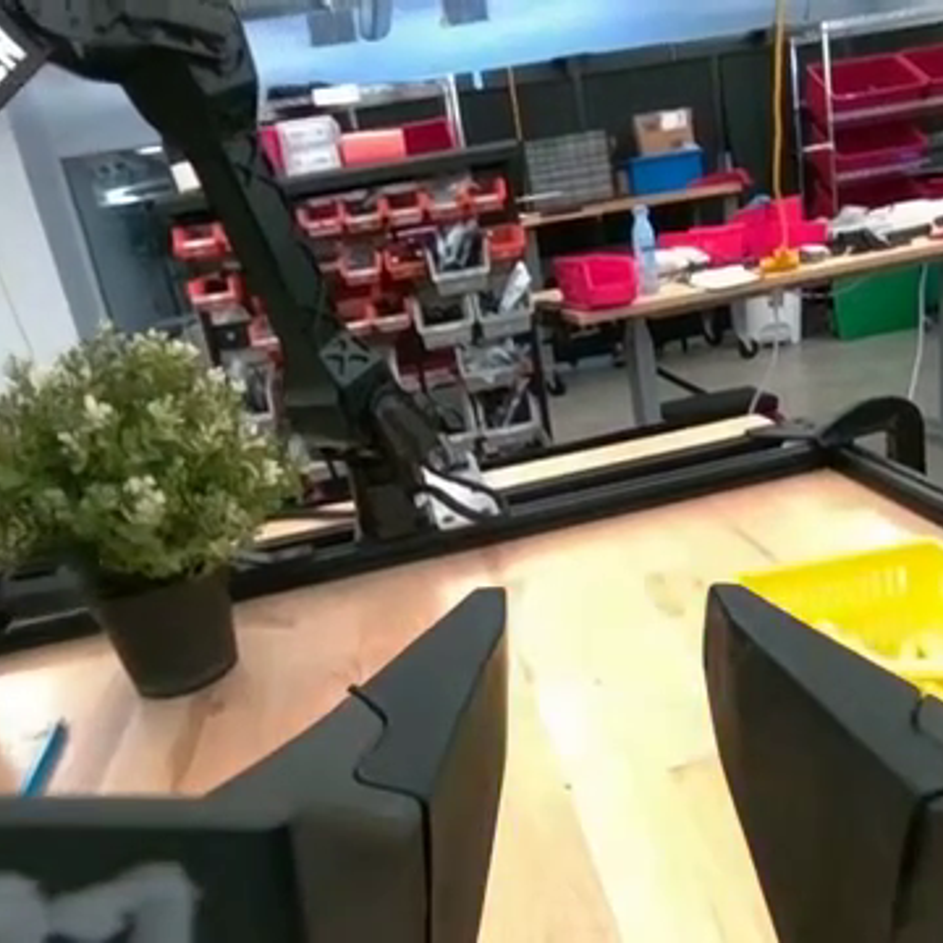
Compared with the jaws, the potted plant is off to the left.
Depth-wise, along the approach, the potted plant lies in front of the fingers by 33 centimeters.
